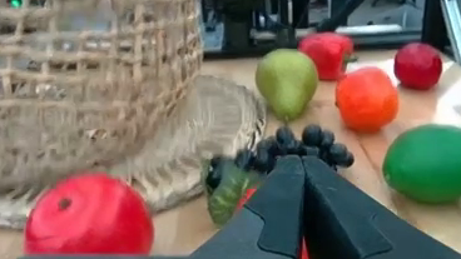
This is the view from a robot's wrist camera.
A gripper closing on the orange fruit seen at (366, 93) needs an opening of about 63 millimetres.
The pear seen at (286, 78) is approximately 74 millimetres in width.
A grasp on the red apple seen at (416, 61) requires a jaw opening of about 63 millimetres.
